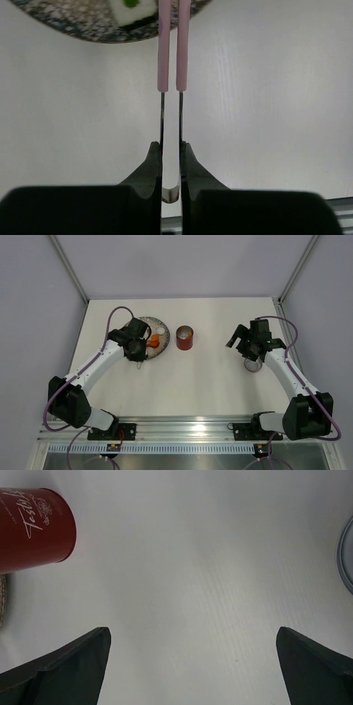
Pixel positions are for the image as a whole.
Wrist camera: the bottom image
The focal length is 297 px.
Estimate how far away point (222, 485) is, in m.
0.251
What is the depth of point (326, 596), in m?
0.242
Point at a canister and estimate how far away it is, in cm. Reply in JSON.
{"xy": [15, 532], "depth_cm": 26.9}
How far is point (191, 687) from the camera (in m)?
0.326
